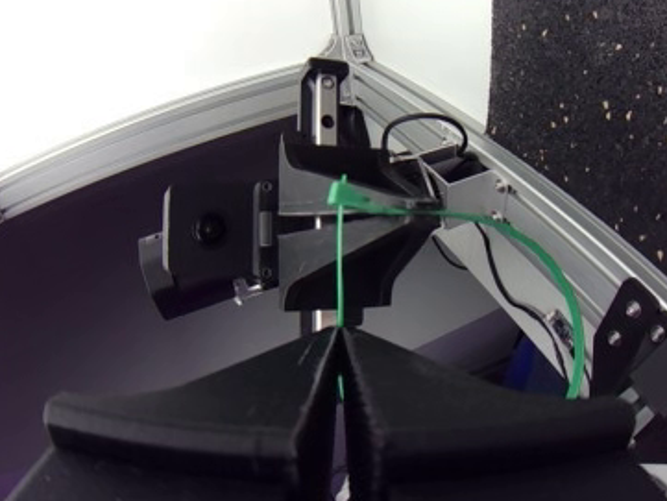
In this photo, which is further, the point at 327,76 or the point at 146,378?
the point at 146,378

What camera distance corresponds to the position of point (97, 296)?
150.8cm

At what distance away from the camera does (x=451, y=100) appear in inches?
19.16

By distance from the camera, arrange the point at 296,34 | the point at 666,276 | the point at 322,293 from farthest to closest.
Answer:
the point at 296,34 > the point at 666,276 > the point at 322,293

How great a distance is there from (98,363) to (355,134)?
1307 millimetres

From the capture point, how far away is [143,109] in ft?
2.089

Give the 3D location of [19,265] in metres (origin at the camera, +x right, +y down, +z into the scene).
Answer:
(-1.422, 0.091, 1.515)

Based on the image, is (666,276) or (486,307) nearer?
(666,276)

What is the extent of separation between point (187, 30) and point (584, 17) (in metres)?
0.581

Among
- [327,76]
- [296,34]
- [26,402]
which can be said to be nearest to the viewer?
[327,76]

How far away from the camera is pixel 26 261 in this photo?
1526mm

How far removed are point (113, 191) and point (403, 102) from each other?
1593 mm

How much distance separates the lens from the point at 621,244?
28.1 cm

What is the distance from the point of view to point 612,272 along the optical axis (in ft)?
0.923

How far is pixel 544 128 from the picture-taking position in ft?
1.095

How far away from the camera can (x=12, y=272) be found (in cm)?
149.5

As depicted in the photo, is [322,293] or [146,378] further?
[146,378]

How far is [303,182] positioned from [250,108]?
0.573m

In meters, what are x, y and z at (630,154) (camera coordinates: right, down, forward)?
(0.221, -0.068, 0.249)

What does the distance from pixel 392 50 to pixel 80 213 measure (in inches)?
64.13

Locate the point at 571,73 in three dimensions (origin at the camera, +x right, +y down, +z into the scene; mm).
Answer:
(190, -139, 274)

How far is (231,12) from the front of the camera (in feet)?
1.944

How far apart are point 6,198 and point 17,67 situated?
227 mm
